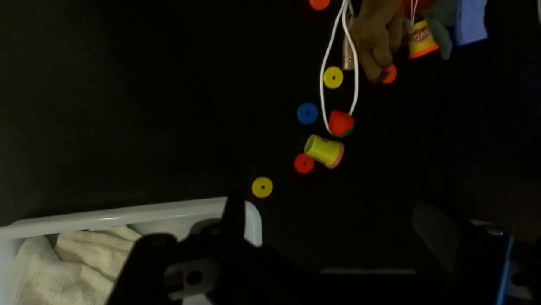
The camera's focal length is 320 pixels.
camera to the yellow tub at (x=324, y=150) distance pls
Measure in cm. Return JSON.
Answer: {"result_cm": 50.6}
Guess how far the point at (x=122, y=208) is from the lens. Measure in cm. Return JSON.
Answer: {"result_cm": 44.5}
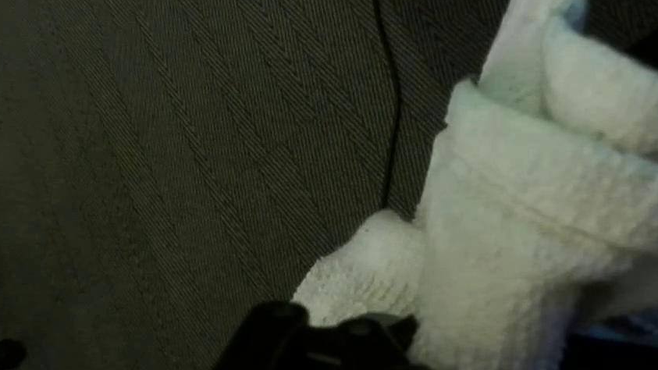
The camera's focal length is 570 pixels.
camera to the rumpled white towel at (x=521, y=231) distance pls
Measure in cm. Return JSON.
Answer: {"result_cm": 11.0}
Guess how far the point at (x=76, y=173) is from the lens. Measure in cm. Return JSON.
Answer: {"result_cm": 151.4}
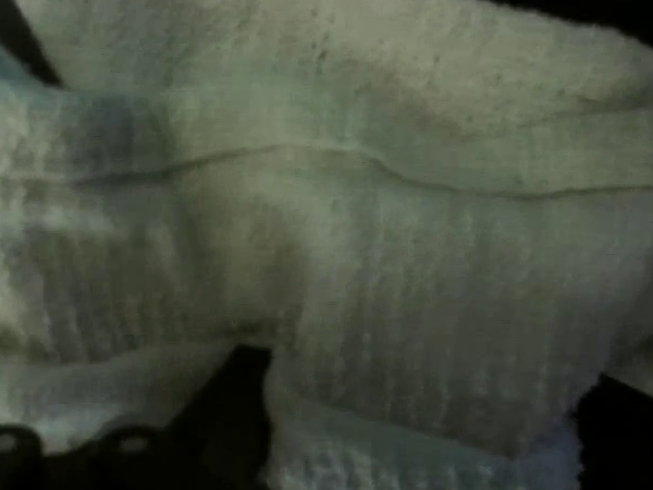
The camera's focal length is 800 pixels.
camera to the towel at (x=313, y=223) distance pls
Measure in cm. Return JSON.
Answer: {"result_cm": 13.5}
Guess how far the point at (x=405, y=94) is from the lens. Measure in cm. Return JSON.
Answer: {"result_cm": 14.4}
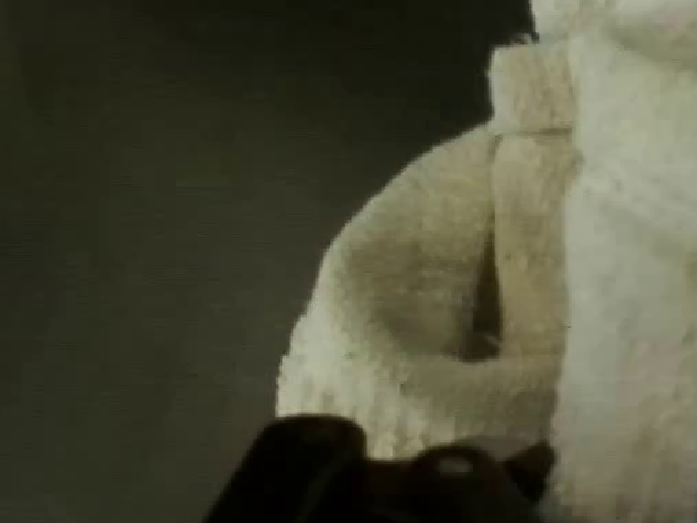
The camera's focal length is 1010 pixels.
camera to the point at (x=382, y=303) distance pls
Measure in cm. Return JSON.
Answer: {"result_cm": 15.2}
Guess how far the point at (x=50, y=313) is from the lens. Measure in cm. Return JSON.
Answer: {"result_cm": 24.5}
